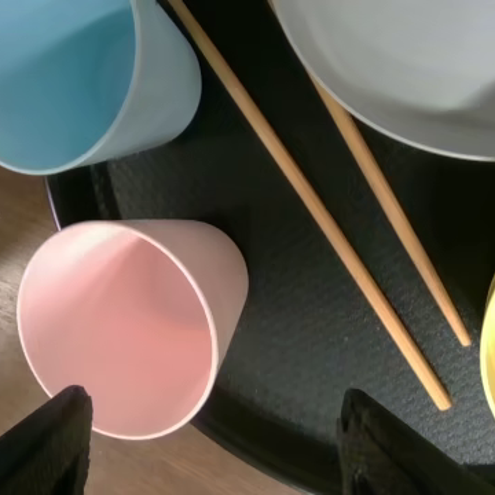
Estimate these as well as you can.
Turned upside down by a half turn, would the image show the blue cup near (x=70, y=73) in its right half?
yes
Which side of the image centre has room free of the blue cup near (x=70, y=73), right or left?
right
